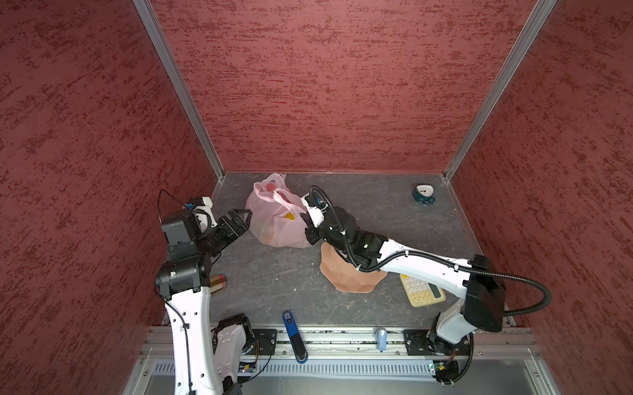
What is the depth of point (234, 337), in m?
0.600
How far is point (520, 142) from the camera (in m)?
0.826
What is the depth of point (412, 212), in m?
1.094
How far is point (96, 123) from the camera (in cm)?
58.6
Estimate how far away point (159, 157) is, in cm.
80.8
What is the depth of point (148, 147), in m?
0.763
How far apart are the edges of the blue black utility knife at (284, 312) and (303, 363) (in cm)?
15.6
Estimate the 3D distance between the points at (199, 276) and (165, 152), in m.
0.611
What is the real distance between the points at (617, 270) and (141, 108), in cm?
132.6
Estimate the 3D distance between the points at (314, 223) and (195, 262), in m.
0.298
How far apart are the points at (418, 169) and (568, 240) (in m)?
0.682
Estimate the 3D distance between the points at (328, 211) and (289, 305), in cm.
44.3
